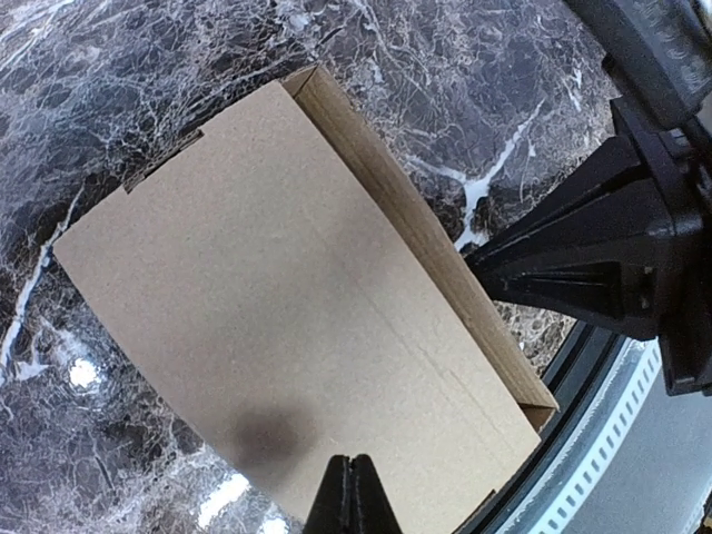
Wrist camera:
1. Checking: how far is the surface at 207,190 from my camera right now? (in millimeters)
108
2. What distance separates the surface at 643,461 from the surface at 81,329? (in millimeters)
427
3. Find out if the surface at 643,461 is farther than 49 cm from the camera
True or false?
false
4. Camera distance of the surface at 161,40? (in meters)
0.152
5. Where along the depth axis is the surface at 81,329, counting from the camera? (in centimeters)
13.8
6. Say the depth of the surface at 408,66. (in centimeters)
19.1
